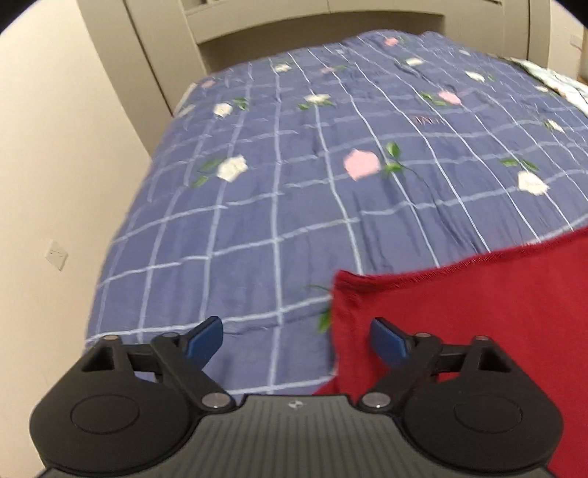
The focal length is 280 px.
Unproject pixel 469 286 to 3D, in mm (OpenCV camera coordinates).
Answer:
(128, 23, 172)

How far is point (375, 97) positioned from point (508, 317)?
0.424 metres

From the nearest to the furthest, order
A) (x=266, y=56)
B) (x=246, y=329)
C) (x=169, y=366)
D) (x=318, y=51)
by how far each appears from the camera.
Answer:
(x=169, y=366), (x=246, y=329), (x=318, y=51), (x=266, y=56)

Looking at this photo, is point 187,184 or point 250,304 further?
point 187,184

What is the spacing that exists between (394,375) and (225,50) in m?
1.658

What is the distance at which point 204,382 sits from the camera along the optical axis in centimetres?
6.8

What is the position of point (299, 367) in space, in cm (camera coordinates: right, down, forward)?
(0.2, 7.8, 17.9)

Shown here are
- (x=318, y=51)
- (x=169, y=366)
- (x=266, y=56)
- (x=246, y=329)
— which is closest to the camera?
(x=169, y=366)

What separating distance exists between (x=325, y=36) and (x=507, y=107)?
1267mm

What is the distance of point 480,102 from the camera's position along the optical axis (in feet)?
1.184

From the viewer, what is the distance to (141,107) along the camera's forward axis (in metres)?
1.221

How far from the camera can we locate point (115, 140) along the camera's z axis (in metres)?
1.144

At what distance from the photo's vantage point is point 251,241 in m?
0.257

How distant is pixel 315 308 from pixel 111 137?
1.501 meters

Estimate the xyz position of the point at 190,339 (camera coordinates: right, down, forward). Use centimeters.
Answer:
(-4.6, 3.6, 10.9)

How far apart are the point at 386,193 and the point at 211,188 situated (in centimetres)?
20.8

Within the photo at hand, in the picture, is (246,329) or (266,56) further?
(266,56)

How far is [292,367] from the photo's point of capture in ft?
0.590

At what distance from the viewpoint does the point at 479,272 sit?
178 millimetres

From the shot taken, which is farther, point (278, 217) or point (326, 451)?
point (278, 217)

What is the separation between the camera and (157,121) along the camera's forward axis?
51.81 inches

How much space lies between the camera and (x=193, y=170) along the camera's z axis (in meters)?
0.363

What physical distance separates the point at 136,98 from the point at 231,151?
4.445ft
